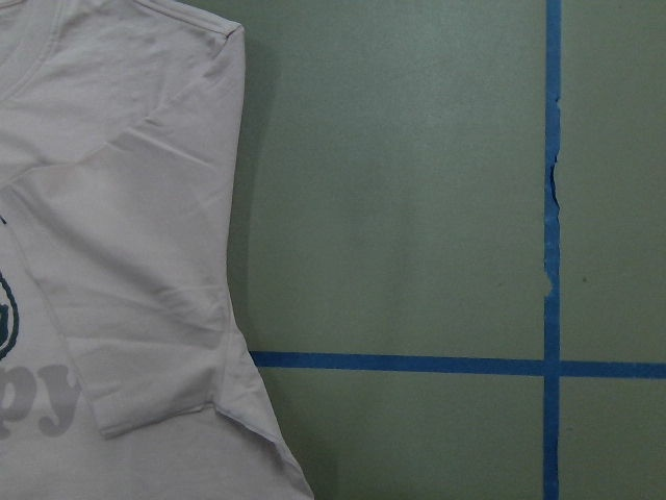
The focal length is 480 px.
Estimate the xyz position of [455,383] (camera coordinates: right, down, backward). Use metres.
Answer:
(0.077, 0.086, -0.305)

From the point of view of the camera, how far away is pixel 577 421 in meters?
0.303

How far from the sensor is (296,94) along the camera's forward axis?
321 millimetres

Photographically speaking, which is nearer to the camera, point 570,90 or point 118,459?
point 118,459

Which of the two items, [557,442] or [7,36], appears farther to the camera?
[7,36]

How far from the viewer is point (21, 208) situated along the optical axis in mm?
313

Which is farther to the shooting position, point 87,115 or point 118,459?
point 87,115

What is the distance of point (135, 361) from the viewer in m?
0.302

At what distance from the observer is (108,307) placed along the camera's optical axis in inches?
12.04

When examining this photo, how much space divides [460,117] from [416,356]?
0.160 m

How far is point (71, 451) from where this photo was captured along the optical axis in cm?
29.9

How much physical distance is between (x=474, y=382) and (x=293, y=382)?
0.114 m

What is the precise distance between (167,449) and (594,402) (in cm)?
27.1

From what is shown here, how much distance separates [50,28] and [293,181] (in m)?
0.196

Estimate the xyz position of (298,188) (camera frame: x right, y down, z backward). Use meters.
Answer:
(-0.024, -0.040, -0.316)

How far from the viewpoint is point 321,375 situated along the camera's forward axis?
306mm

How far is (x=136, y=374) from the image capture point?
0.301 metres

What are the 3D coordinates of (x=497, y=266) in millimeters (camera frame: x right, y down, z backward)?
(106, 12, -311)

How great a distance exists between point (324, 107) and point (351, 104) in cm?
1.8

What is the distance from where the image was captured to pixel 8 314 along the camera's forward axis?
0.308m

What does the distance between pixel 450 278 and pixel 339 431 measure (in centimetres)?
12.0
